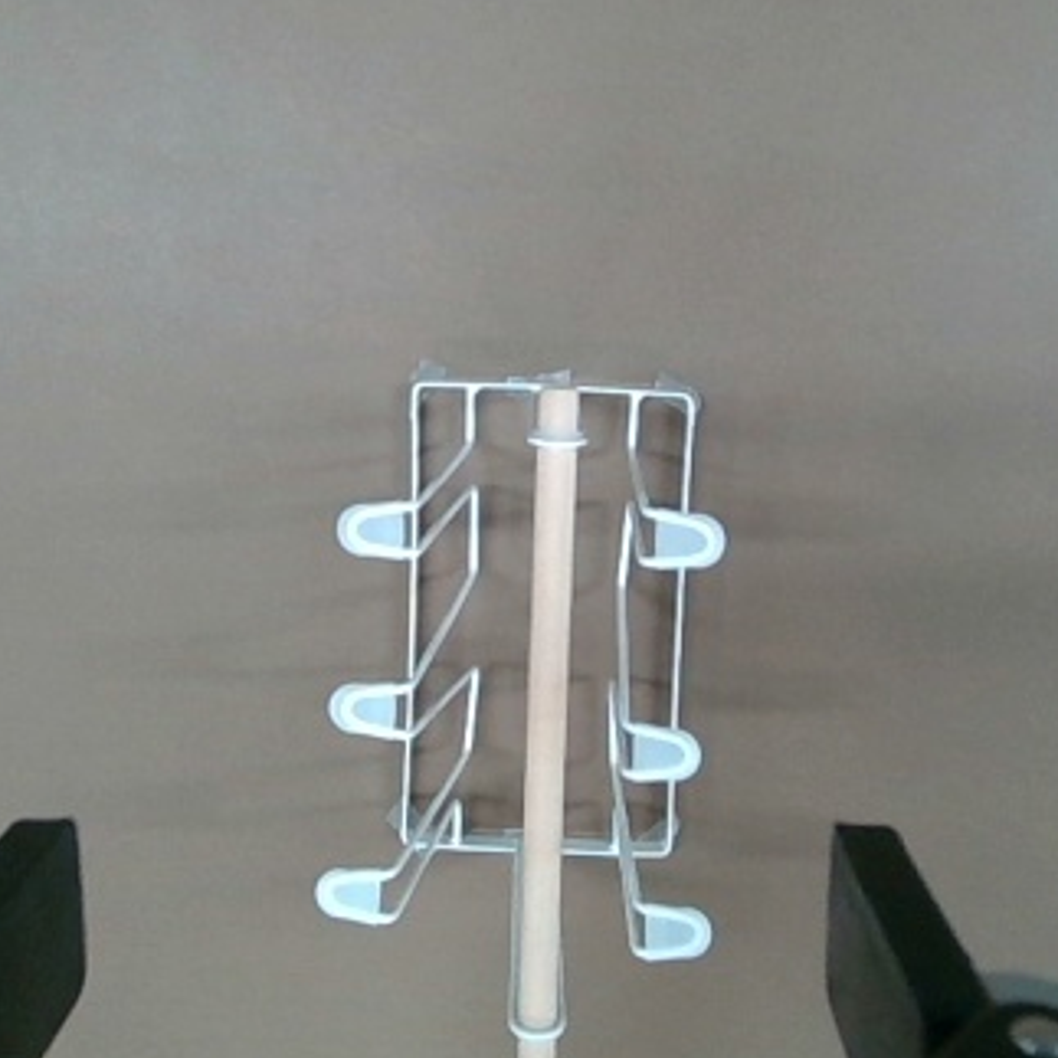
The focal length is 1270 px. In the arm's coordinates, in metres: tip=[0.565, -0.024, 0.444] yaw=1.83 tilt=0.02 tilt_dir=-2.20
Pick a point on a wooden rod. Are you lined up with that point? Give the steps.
Wooden rod: pixel (558, 437)
Spot straight below the gripper: (529, 486)
Gap right in the picture ≈ 0.014 m
Gap up in the picture ≈ 0.038 m
Picture right, in the arm's axes = (cos(yaw), sin(yaw)) = (cos(1.83), sin(1.83)) = (-0.256, 0.967)
Picture up, in the arm's axes = (-sin(yaw), cos(yaw)) = (-0.967, -0.256)
Move = gap right × picture right + gap up × picture up = 0.014 × (-0.256, 0.967) + 0.038 × (-0.967, -0.256) = (-0.040, 0.004) m
Target = tip + move = (0.565, -0.024) + (-0.040, 0.004) = (0.525, -0.020) m
Length of the move = √((-0.040)² + 0.004²) = 0.040 m
Lined up (within 0.02 m)? 0.040 ≥ 0.02, so no
